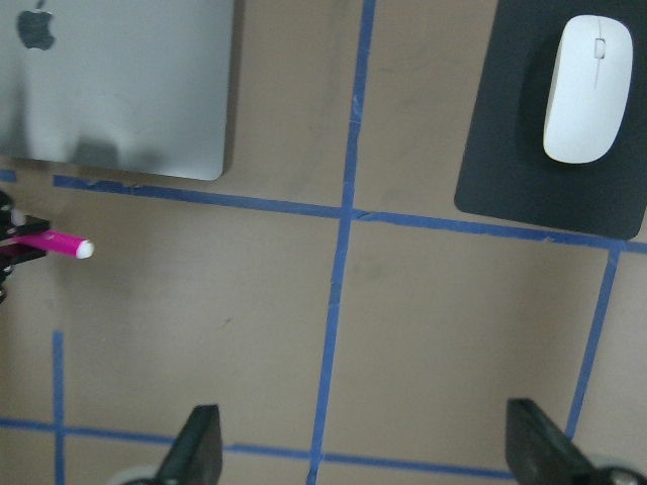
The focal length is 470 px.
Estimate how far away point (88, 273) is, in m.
0.416
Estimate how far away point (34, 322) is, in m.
0.426
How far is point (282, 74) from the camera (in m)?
0.380
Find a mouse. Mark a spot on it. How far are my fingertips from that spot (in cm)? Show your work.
Where the fingertips would meet: pixel (360, 411), depth ≈ 16.0 cm
Mouse: pixel (593, 61), depth ≈ 35.7 cm
Ahead = object depth - fingertip depth = 35.7 - 16.0 = 19.7 cm
Right of the fingertips ≈ 19.3 cm
Down from the fingertips ≈ -19.6 cm
Distance = √(ahead² + right² + down²) = √(19.7² + 19.3² + (-19.6)²) = 33.8 cm
